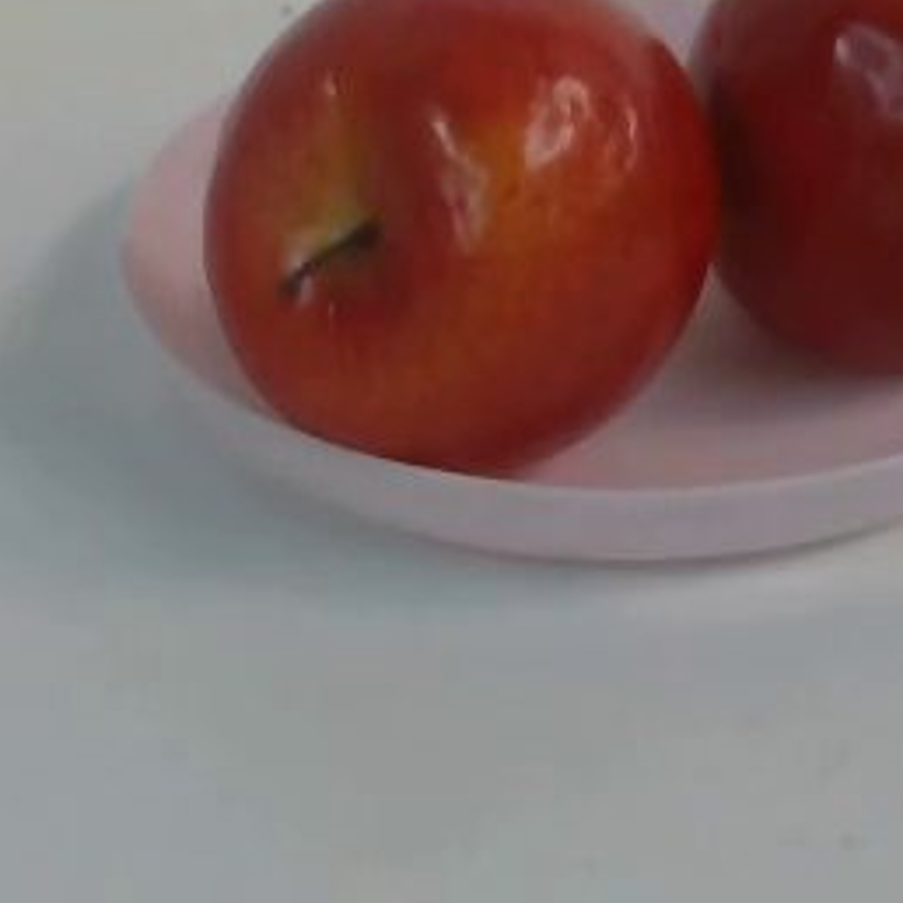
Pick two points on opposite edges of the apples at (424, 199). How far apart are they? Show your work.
Real size ≈ 7.6 cm
Endpoints: (218, 148), (704, 269)
Size in pixels = √((704 - 218)² + (269 - 148)²) = 501 px
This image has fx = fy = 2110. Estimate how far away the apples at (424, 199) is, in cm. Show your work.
Depth = focal length × real size / size in pixels = 2110 × 7.6 / 501 = 32.0 cm
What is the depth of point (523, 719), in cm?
32.1
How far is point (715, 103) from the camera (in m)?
0.337
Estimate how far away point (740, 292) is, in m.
0.351
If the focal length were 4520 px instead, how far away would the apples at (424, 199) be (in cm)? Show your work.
Depth = focal length × real size / size in pixels = 4520 × 7.6 / 501 = 68.6 cm
